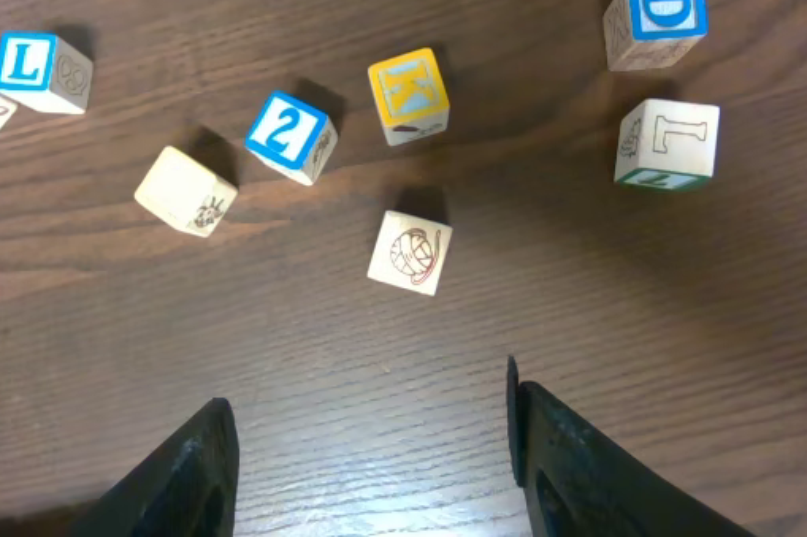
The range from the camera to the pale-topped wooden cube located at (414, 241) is 22.1 centimeters.
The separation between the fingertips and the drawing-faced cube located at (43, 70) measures 24.9 centimeters.
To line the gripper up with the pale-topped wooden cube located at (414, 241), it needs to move 2.2 centimeters to the right.
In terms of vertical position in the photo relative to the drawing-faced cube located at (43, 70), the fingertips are further down.
